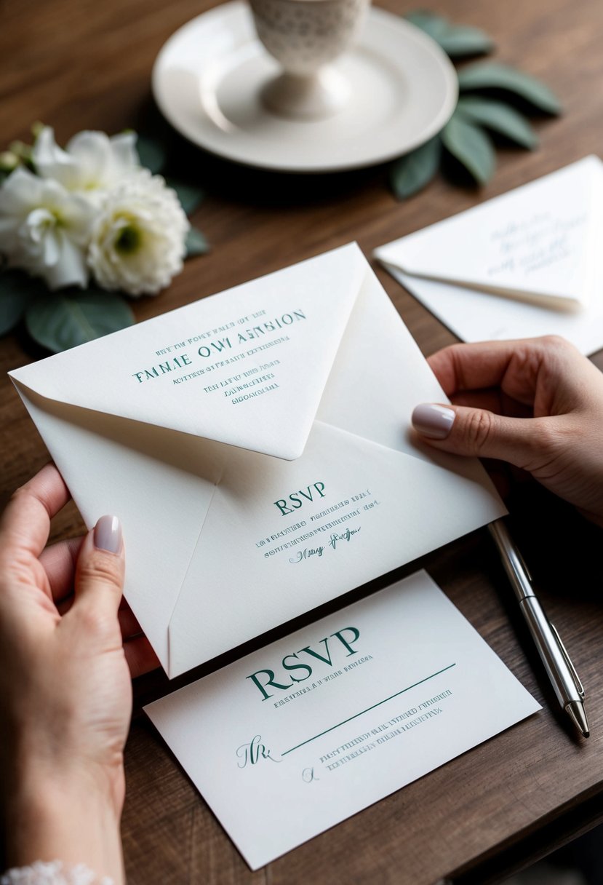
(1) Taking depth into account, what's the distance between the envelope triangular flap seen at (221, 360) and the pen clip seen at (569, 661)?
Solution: 18.5 cm
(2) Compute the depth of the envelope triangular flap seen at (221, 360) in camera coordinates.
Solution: 49.2 cm
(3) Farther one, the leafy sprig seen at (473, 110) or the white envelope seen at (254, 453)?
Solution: the leafy sprig
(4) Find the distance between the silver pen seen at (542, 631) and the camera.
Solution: 47.1 cm
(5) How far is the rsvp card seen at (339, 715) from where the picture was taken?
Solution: 45.7 cm
